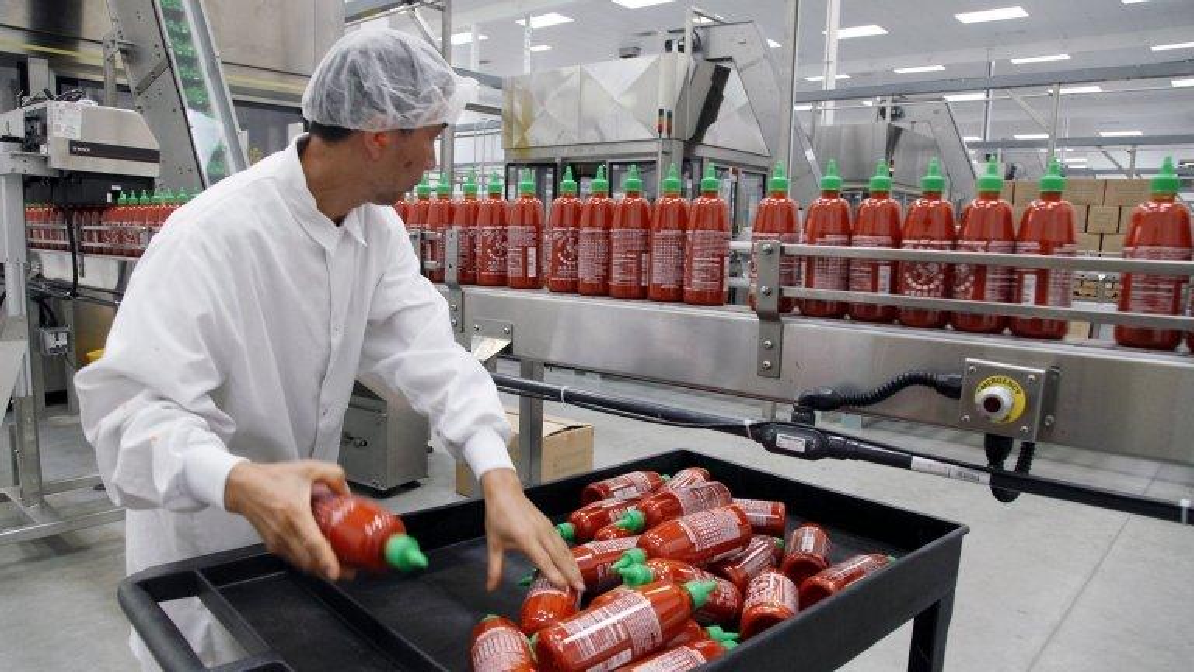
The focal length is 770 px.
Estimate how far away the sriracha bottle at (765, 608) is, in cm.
104.4
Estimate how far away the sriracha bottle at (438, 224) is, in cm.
197.9
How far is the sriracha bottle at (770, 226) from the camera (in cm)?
137.1
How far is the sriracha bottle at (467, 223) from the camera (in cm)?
189.0
